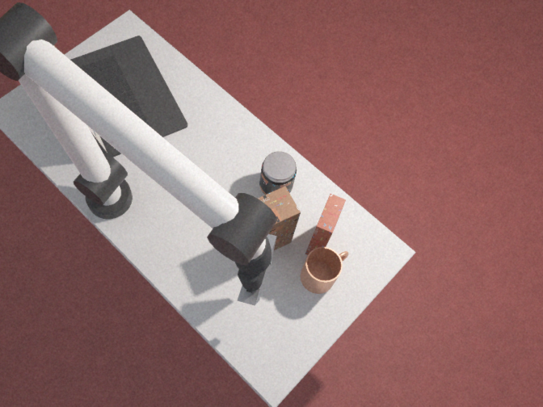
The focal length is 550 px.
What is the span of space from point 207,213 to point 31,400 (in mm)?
1246

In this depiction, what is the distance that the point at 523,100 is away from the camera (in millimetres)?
2403

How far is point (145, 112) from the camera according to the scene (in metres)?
1.478

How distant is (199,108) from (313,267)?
0.544 meters

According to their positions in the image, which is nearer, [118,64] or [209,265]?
[209,265]

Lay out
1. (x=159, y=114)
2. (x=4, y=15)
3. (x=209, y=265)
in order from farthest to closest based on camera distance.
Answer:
(x=159, y=114) > (x=209, y=265) > (x=4, y=15)

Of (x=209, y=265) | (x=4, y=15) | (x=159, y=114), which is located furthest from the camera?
(x=159, y=114)

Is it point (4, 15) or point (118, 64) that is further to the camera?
point (118, 64)

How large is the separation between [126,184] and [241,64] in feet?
3.864

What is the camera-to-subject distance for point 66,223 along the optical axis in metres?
2.014

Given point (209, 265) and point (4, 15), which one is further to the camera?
point (209, 265)

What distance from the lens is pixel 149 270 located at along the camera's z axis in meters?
1.311

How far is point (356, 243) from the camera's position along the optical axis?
1.381 metres

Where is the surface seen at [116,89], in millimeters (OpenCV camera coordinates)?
(-429, -316, 1502)

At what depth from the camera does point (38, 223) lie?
2005 mm

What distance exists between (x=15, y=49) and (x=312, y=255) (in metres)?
0.761

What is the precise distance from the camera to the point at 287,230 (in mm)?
1263

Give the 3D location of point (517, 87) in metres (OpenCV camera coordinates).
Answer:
(1.068, -0.504, 2.429)

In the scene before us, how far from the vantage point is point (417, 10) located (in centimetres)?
257.3

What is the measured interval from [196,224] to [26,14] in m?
0.653

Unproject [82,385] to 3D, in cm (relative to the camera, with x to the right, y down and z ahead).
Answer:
(-62.6, 60.2, 178.7)

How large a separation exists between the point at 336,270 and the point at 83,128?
64.9 cm

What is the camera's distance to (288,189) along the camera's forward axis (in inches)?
54.36
